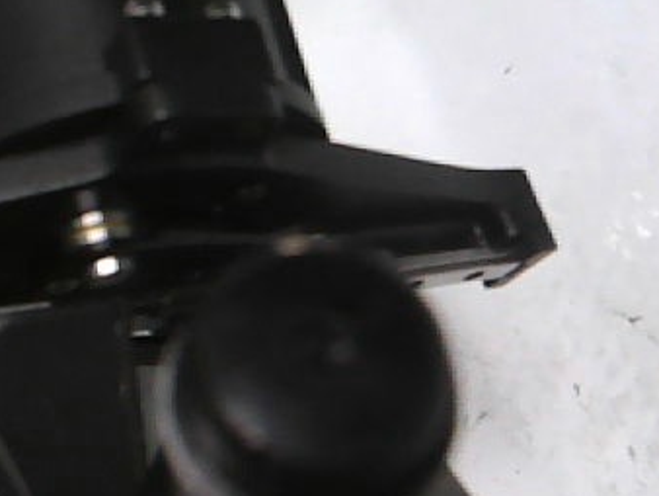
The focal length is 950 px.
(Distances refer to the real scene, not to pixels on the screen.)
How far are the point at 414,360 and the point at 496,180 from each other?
0.095 metres

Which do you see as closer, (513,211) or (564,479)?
(513,211)

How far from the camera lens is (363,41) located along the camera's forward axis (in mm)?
413

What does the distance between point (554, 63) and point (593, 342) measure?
10.6cm

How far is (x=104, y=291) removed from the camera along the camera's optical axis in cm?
12.1

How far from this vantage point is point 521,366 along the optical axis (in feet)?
1.018

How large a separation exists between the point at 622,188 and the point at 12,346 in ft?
0.773

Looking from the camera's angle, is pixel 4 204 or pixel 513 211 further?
pixel 513 211

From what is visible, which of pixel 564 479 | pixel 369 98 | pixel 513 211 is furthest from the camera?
pixel 369 98

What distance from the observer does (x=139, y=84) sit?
121 mm

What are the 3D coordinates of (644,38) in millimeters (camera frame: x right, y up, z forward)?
(105, 70, 326)

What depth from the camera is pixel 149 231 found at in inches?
4.95

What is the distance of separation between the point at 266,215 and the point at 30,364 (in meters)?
0.040

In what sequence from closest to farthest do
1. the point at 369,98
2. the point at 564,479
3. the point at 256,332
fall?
the point at 256,332, the point at 564,479, the point at 369,98

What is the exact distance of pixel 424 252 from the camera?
15.2cm

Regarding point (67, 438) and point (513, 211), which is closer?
point (67, 438)

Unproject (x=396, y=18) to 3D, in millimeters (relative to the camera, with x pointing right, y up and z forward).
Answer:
(28, 97, 406)

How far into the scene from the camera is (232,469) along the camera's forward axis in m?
0.072

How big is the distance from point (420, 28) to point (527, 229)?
0.243m

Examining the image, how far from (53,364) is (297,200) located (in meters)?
0.042

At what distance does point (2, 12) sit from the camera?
12.8 centimetres

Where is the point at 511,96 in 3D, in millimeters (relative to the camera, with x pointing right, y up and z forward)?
(66, 55, 352)

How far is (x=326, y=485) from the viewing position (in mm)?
69
